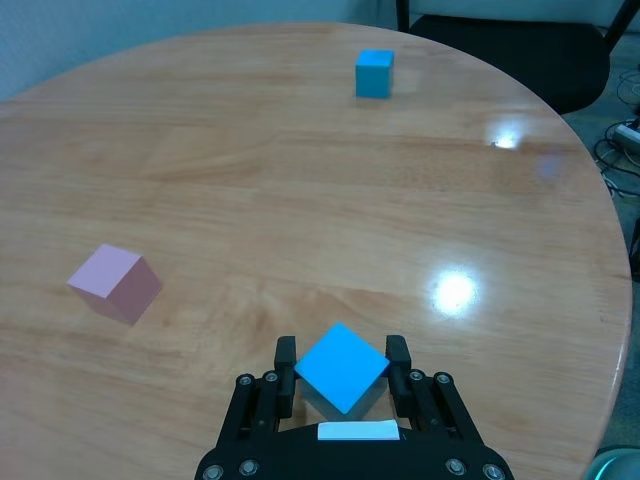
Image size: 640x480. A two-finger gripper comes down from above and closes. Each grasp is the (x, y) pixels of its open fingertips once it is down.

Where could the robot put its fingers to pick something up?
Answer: [[347, 81], [404, 84]]

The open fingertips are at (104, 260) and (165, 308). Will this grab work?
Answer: Yes

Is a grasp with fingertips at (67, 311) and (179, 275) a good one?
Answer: Yes

